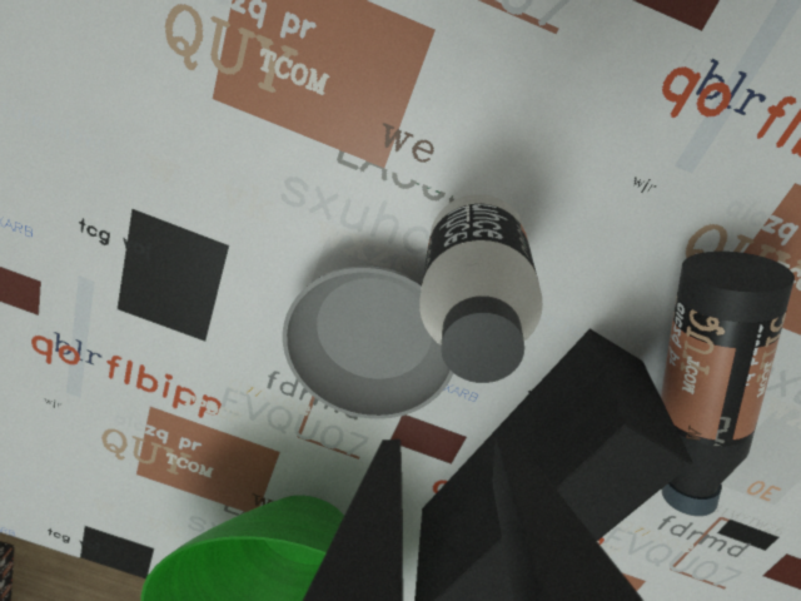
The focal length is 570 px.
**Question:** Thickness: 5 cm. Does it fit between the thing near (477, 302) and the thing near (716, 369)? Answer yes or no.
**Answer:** Yes.

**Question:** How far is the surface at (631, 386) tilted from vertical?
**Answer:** ~0°.

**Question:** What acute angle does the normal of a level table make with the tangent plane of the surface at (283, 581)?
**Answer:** ~37°.

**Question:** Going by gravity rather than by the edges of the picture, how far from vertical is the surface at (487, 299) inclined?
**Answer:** ~0°.

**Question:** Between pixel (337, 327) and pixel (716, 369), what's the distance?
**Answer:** ~19 cm.

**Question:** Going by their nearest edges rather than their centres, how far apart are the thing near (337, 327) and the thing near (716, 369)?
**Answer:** ~11 cm.

